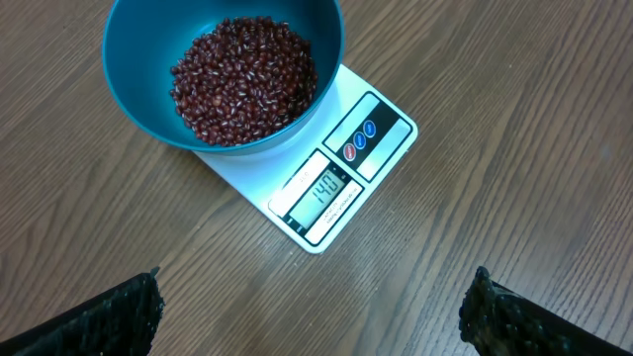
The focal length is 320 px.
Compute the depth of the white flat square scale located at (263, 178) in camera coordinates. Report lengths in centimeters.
approximately 28.0 centimeters
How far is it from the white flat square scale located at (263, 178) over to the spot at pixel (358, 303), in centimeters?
approximately 13.5 centimeters
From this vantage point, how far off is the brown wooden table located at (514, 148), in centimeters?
approximately 30.4 centimeters
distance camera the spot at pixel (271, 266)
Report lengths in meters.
approximately 0.283 meters
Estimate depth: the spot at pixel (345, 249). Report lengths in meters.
approximately 0.286 meters
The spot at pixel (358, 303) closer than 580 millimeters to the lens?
yes
